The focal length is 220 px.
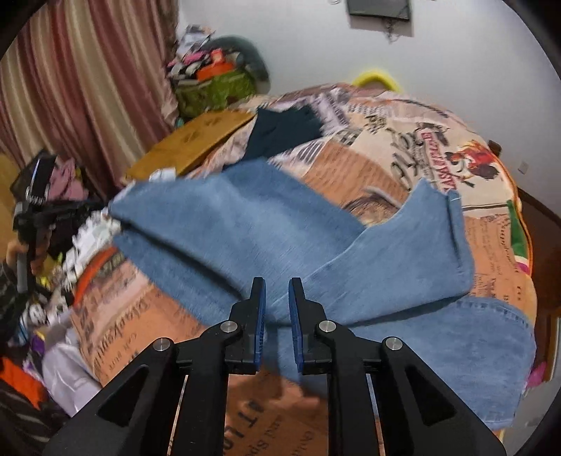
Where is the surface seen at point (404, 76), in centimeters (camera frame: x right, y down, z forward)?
(84.4, -100.7, 93.0)

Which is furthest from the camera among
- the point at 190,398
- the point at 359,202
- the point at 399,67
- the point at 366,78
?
the point at 366,78

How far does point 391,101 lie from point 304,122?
31.9cm

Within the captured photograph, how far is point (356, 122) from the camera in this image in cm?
56.8

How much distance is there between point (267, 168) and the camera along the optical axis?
13.01 inches

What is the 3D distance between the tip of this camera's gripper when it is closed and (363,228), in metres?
0.165

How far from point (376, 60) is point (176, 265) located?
1.575 m

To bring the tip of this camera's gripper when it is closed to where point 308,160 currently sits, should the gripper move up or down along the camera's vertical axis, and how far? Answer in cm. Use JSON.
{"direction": "up", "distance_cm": 16.6}

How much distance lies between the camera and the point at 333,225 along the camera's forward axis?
252 millimetres

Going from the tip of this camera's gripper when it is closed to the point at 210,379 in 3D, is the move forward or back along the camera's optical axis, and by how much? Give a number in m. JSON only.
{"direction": "back", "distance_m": 0.077}

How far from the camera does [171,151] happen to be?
28.10 inches

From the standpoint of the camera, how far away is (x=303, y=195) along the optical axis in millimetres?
289

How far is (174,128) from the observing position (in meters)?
1.535

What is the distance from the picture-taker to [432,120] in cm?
45.2

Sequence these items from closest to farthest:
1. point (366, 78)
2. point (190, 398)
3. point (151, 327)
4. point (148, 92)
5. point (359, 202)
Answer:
point (190, 398), point (151, 327), point (359, 202), point (366, 78), point (148, 92)

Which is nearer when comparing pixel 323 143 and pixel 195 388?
pixel 195 388

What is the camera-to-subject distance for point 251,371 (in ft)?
0.212

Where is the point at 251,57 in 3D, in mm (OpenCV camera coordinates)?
(-165, -1337, 1244)

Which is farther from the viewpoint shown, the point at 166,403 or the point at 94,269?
the point at 94,269

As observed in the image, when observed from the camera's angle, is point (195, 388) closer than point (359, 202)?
Yes

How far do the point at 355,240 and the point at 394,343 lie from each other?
0.159 meters

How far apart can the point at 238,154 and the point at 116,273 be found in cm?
45.1

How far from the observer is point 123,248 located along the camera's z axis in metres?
0.232

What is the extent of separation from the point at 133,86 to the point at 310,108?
152.3cm

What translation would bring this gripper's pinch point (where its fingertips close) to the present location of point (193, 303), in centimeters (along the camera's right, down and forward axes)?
(-6.7, 2.2, 3.6)

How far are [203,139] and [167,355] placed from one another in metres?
0.805

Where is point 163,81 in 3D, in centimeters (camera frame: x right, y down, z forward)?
(-95.1, -130.3, 135.0)
